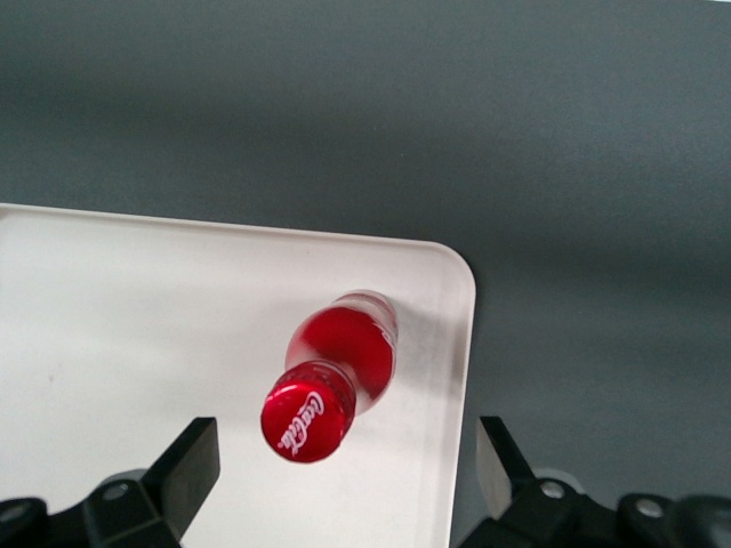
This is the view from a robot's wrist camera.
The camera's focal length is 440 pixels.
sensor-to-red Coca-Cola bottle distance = 18.0 centimetres
